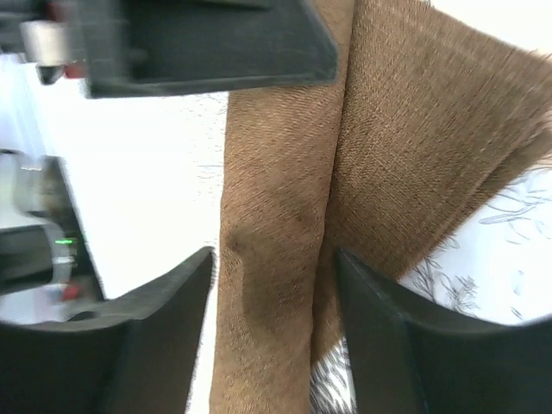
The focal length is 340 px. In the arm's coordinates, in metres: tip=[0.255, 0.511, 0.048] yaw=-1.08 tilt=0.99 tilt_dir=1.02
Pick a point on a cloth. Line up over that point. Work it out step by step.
Cloth: pixel (440, 124)
Going straight down, the gripper lands at: (273, 254)
Offset right in the image ≈ 0.062 m
Offset up in the image ≈ 0.053 m
Image right, in the arm's axes = (cos(yaw), sin(yaw)) = (cos(-1.08), sin(-1.08)) = (0.471, -0.882)
Image up, in the arm's axes = (-sin(yaw), cos(yaw)) = (0.882, 0.471)
Move = offset right × image right + offset up × image up = 0.062 × (0.471, -0.882) + 0.053 × (0.882, 0.471) = (0.076, -0.030) m
Target = tip + move = (0.255, 0.511) + (0.076, -0.030) = (0.331, 0.481) m
Distance to move = √(0.076² + (-0.030)²) = 0.082 m
Lined up before moving (within 0.02 m)? 0.082 ≥ 0.02, so no
